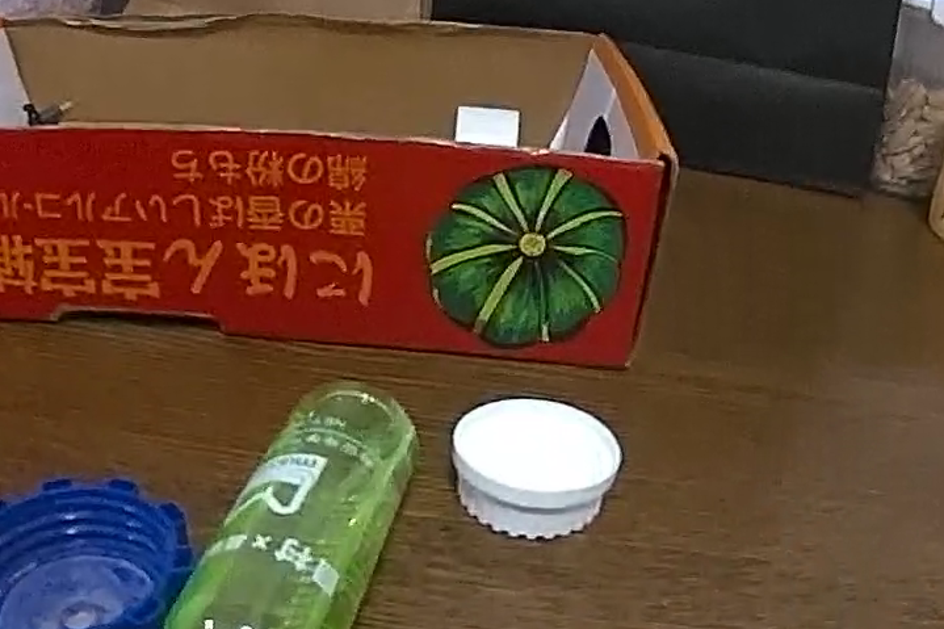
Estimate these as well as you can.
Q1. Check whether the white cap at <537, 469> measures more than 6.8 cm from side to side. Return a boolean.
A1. False

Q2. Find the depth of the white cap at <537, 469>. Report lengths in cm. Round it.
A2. ~24 cm

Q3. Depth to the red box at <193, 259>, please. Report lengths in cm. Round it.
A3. ~30 cm

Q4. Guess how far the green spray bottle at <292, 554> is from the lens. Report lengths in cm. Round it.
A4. ~18 cm

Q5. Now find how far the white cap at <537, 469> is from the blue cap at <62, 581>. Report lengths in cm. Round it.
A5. ~11 cm

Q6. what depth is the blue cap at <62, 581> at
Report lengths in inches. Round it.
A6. ~8 in

